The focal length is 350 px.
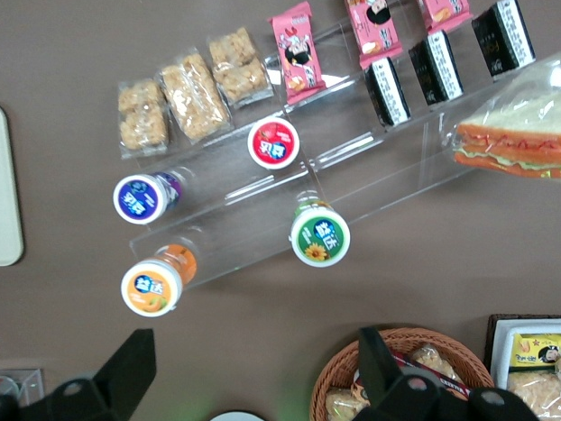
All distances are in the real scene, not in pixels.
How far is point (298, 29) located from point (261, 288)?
39.0 centimetres

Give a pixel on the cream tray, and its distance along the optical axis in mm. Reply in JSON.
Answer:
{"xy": [0, 185], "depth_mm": 554}

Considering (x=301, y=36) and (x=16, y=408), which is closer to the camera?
(x=16, y=408)

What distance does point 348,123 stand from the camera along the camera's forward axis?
0.528 m

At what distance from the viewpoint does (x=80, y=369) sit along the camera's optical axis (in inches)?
23.69

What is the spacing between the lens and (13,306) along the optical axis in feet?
1.926

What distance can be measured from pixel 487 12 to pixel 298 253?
1.121ft

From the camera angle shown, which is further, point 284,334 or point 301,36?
point 284,334

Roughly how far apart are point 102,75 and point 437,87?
1.554ft

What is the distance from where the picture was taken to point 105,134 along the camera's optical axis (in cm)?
54.0

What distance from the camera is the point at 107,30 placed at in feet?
1.693

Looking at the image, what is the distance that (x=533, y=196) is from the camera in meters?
0.541

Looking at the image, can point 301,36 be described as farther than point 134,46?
No

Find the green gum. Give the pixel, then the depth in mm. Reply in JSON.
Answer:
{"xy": [320, 235], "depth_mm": 322}

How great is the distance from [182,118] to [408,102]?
0.322m

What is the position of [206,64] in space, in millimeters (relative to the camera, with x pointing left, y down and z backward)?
(110, -218, -518)

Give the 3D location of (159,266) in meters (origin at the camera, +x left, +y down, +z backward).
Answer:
(0.116, 0.053, -0.330)

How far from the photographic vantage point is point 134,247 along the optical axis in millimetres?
567

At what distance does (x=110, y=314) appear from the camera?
0.586 metres
